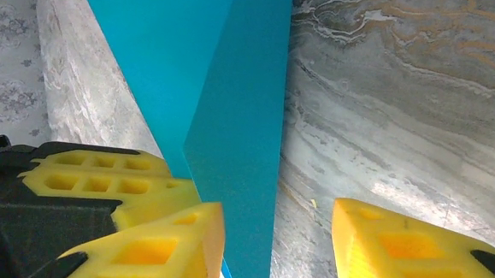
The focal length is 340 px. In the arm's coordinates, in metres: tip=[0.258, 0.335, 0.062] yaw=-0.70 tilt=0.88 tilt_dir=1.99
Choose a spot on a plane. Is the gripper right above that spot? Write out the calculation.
Plane: pixel (232, 99)
Spot straight below the gripper: (364, 176)
Offset right in the image ≈ -0.023 m
Offset up in the image ≈ 0.030 m
Image right, in the arm's axes = (cos(yaw), sin(yaw)) = (cos(-0.70), sin(-0.70)) = (0.765, -0.644)
Image up, in the arm's axes = (-sin(yaw), cos(yaw)) = (0.644, 0.765)
Move = offset right · image right + offset up · image up = -0.023 · (0.765, -0.644) + 0.030 · (0.644, 0.765) = (0.002, 0.038) m
Goal = tip + move = (0.258, 0.335) + (0.002, 0.038) = (0.260, 0.373) m
Length of the move = √(0.002² + 0.038²) = 0.038 m
Lined up (within 0.02 m)? 0.038 ≥ 0.02, so no
